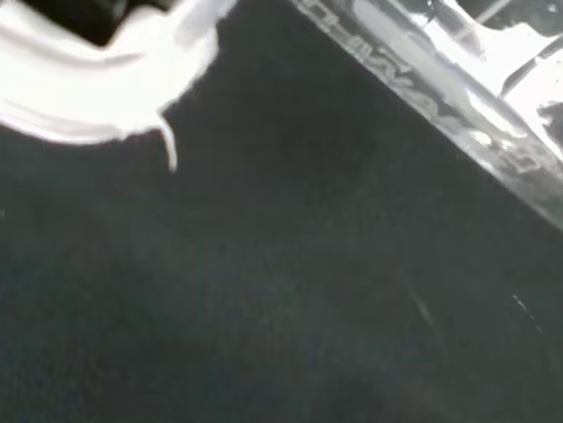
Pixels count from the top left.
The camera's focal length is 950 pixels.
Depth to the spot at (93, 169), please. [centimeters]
22.8 centimeters
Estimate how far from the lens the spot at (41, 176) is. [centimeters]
22.2 centimeters
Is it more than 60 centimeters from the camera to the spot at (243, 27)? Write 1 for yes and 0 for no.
0
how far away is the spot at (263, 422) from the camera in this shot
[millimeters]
233 millimeters
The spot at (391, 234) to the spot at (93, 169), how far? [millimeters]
83 millimeters
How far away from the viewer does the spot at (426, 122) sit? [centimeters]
27.4 centimeters
